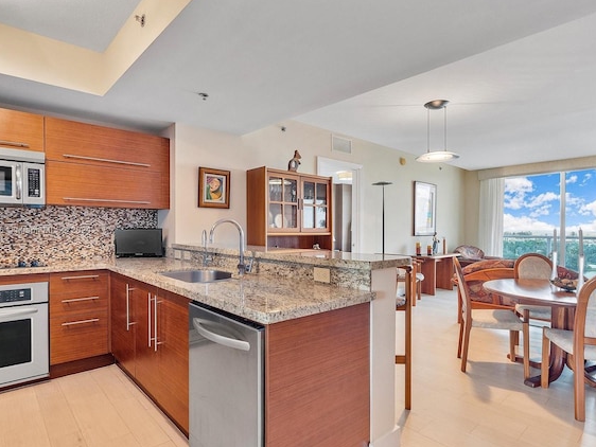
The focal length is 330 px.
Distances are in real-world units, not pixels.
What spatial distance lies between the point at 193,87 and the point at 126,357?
2.12m

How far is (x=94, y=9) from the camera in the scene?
6.87ft

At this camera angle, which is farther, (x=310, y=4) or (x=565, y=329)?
(x=565, y=329)

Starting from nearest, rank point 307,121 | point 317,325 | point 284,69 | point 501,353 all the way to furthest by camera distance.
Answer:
point 317,325 → point 284,69 → point 501,353 → point 307,121

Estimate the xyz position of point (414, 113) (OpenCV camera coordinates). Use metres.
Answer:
(1.37, -1.30, 3.96)

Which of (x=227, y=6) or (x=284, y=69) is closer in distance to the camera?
(x=227, y=6)

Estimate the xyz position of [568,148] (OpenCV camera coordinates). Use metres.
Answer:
(4.59, -1.26, 5.68)

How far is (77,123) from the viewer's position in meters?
2.85

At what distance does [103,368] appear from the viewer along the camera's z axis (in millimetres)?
2786

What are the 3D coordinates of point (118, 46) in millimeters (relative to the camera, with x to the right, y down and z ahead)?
(-1266, -1249, 2345)

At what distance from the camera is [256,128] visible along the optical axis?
138 inches

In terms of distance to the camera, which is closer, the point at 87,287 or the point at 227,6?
the point at 227,6

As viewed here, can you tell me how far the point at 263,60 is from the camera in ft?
6.82

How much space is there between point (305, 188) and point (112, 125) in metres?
2.16

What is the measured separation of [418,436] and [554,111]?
396 cm

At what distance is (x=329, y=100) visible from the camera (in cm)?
273

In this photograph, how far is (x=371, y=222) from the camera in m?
5.32

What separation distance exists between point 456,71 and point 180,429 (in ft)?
11.1

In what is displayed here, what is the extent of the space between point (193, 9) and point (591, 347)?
306 cm

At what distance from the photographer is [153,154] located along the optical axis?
3287 millimetres

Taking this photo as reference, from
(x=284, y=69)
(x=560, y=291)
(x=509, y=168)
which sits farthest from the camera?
(x=509, y=168)

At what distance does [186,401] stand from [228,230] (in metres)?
2.11

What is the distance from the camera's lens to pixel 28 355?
2.42 meters
